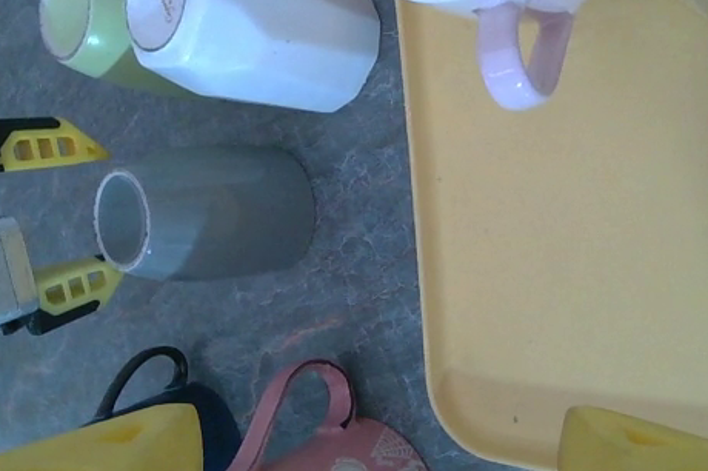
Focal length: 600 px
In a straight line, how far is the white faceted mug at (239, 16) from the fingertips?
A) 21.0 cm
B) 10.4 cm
A

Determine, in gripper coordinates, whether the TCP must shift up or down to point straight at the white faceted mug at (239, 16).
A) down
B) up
B

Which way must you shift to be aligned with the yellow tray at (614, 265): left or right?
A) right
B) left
A

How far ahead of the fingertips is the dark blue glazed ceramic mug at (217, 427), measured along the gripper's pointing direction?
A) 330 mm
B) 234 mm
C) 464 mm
B

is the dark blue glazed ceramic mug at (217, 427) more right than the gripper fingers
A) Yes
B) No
B

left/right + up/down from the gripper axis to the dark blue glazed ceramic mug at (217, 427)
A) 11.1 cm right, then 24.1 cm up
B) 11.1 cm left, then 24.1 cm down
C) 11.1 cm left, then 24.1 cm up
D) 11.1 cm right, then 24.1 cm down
B

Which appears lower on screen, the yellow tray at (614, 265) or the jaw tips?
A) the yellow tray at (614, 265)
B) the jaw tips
B

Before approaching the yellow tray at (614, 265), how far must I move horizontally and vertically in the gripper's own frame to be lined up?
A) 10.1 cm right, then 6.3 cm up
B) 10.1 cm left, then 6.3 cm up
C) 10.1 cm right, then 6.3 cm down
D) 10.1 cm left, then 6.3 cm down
C

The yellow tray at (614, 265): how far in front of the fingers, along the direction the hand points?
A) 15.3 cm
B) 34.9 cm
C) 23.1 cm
A

